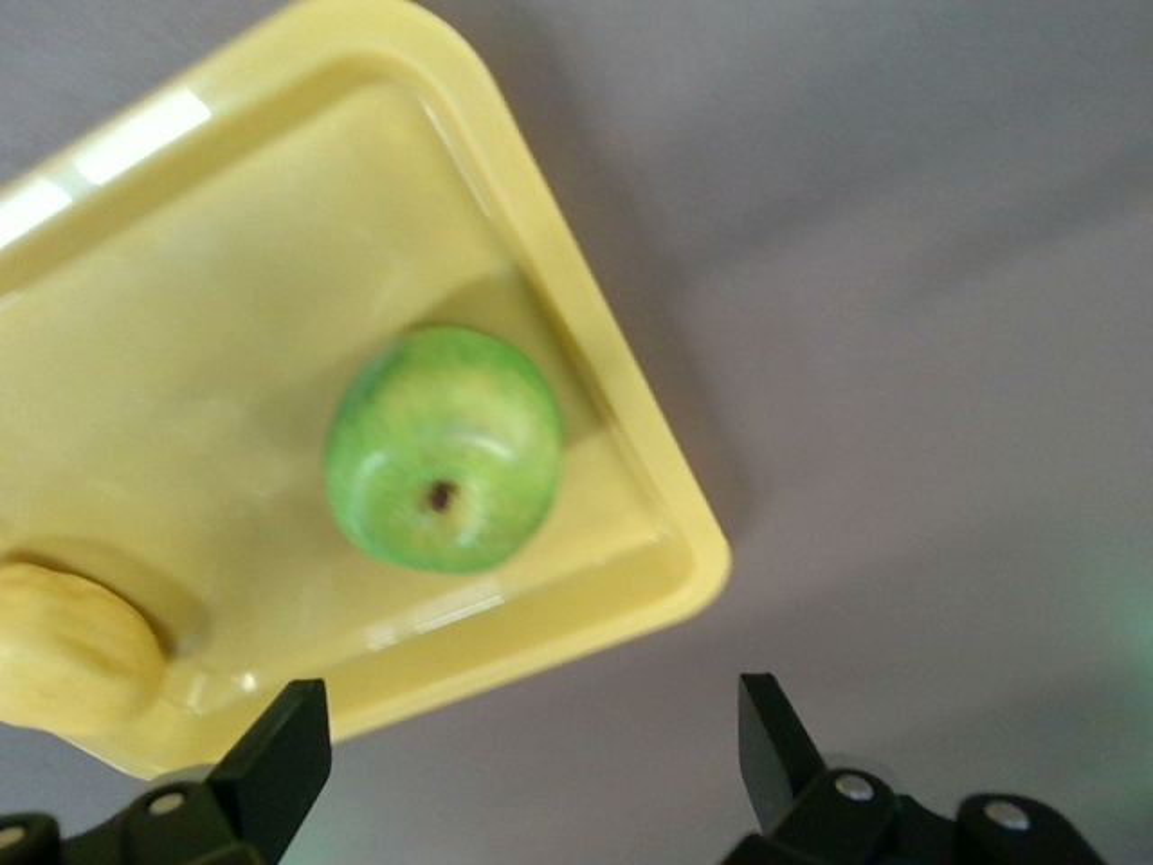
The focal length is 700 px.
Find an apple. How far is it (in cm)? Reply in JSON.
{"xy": [447, 449], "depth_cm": 20.2}
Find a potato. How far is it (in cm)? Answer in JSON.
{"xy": [62, 649], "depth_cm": 28.1}
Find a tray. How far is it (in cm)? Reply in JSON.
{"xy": [597, 325], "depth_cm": 22.5}
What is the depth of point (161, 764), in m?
0.36
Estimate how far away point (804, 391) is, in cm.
28.1
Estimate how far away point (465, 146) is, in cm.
19.5
